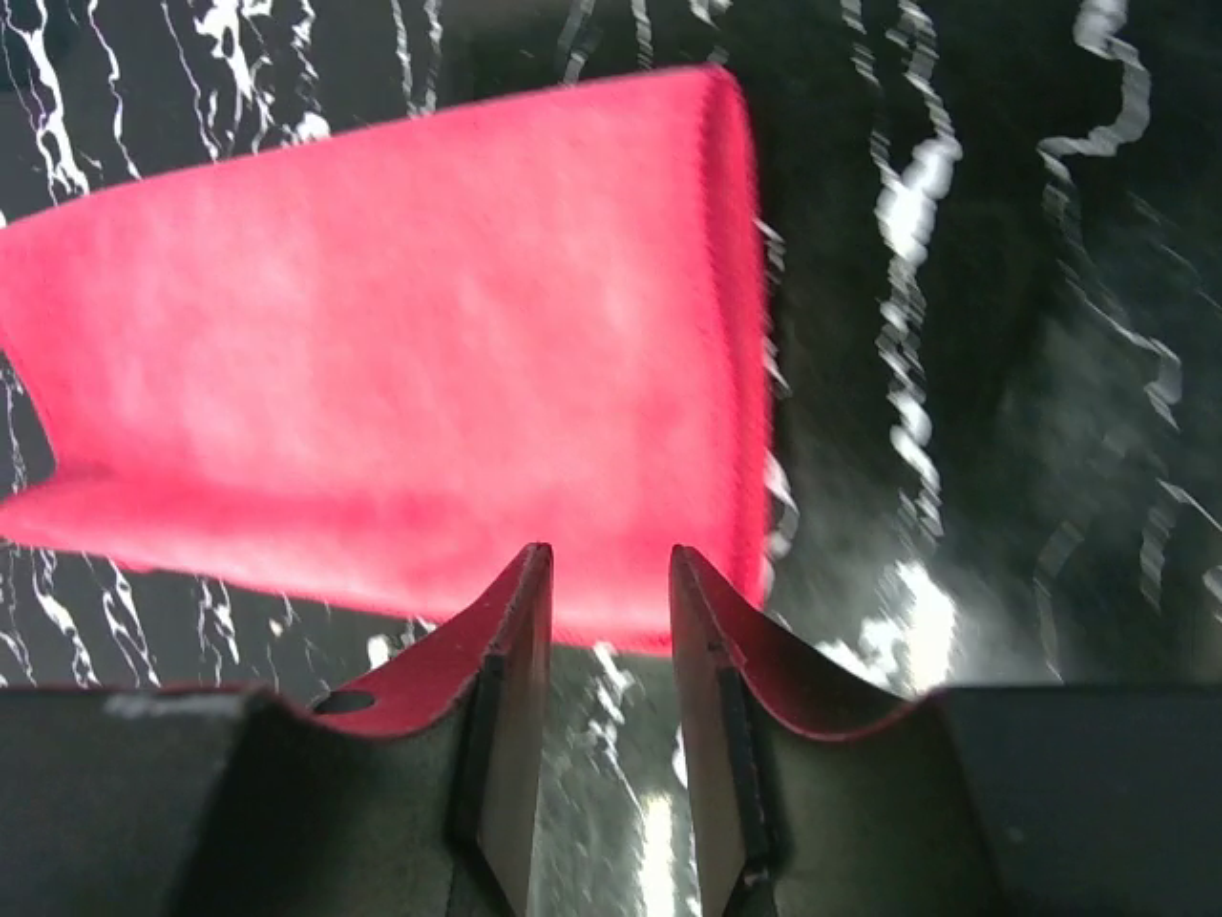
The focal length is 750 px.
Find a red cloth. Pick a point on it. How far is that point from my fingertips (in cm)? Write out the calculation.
Where the fingertips would meet: at (609, 564), depth ≈ 14.9 cm
Red cloth: at (358, 363), depth ≈ 24.1 cm
Forward = object depth - fingertip depth = 24.1 - 14.9 = 9.2 cm
Right of the fingertips ≈ -8.2 cm
Down from the fingertips ≈ -5.3 cm
Straight-line distance = sqrt(forward^2 + right^2 + down^2) = sqrt(9.2^2 + (-8.2)^2 + (-5.3)^2) = 13.4 cm
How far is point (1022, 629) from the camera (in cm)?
19.9
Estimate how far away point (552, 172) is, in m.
0.190
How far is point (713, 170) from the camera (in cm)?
17.8
